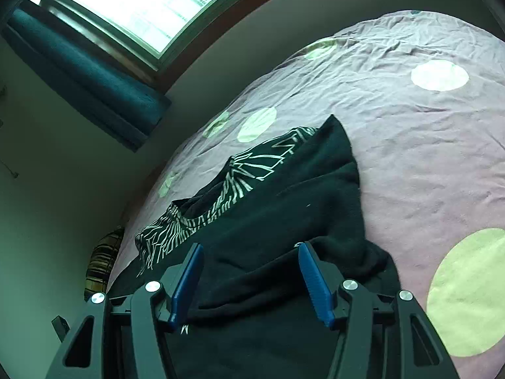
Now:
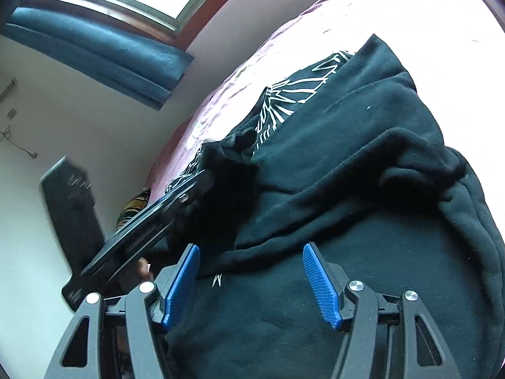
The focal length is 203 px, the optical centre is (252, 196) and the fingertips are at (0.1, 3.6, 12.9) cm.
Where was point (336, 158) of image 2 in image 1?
[277, 248]
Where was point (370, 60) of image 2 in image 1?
[323, 147]
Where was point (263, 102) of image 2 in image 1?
[227, 172]
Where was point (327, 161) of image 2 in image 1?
[270, 249]
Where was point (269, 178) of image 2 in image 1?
[225, 251]
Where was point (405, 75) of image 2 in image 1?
[349, 167]
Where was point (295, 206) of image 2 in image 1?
[242, 283]
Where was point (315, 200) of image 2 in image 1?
[257, 281]
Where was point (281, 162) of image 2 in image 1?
[235, 240]
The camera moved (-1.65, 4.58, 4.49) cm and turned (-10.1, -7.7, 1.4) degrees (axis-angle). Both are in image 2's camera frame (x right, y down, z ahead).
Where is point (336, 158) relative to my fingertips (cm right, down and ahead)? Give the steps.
In image 1: (277, 248)
Lens distortion: too large to triangulate
Depth by eye ≈ 15.1 cm
Right of the camera ≈ 6.7 cm
Down from the camera ≈ -3.1 cm
From the fingertips = (right, down, depth) - fingertips = (6.7, -3.1, 15.1) - (0.1, 3.6, 12.9) = (6.6, -6.7, 2.2) cm
Is that point where the fingertips would close? no
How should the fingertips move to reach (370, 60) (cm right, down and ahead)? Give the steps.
In image 1: (323, 147)
Lens distortion: too large to triangulate
Depth by eye ≈ 14.7 cm
Right of the camera ≈ 12.2 cm
Down from the camera ≈ -14.0 cm
From the fingertips = (right, down, depth) - fingertips = (12.2, -14.0, 14.7) - (0.1, 3.6, 12.9) = (12.1, -17.6, 1.8) cm
Is that point where the fingertips would close? no
